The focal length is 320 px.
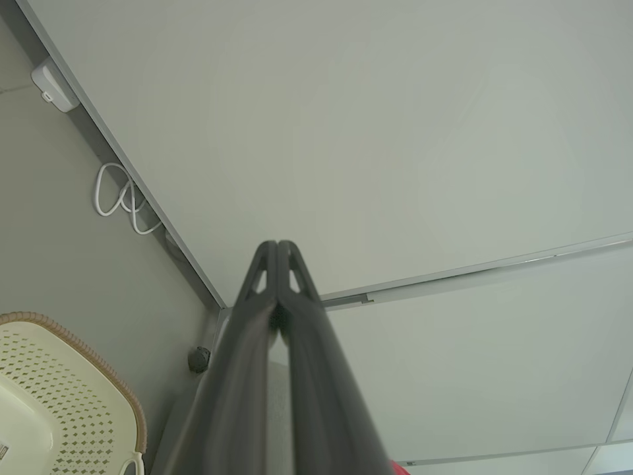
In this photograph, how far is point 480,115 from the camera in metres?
0.643

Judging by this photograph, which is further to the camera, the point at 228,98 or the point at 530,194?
the point at 530,194

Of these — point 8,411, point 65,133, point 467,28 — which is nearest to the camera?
point 8,411

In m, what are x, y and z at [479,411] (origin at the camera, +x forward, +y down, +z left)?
(1.241, 0.639, -0.597)

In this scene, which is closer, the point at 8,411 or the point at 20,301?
the point at 8,411

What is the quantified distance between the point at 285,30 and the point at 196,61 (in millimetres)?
175

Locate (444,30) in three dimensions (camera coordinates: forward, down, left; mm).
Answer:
(555, -356, -221)

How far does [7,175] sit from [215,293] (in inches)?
22.33

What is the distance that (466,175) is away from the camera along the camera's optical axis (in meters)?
0.718

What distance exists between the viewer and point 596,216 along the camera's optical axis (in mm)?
779

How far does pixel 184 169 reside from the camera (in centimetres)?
69.4

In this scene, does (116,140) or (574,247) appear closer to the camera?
(116,140)

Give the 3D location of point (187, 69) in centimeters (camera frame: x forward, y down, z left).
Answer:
(57.5, -31.8, 24.2)

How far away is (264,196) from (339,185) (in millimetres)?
174

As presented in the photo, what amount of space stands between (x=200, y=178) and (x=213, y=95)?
187 mm

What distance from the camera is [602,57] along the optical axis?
581 mm

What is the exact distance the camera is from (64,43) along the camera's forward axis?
536 millimetres

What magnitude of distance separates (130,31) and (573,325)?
131.3 cm

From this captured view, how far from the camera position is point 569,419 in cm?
125.4

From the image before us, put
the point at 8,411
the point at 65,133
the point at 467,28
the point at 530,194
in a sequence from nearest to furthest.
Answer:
the point at 8,411 → the point at 467,28 → the point at 65,133 → the point at 530,194

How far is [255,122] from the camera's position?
638 mm

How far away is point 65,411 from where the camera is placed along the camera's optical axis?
445 millimetres

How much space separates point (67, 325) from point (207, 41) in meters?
0.571
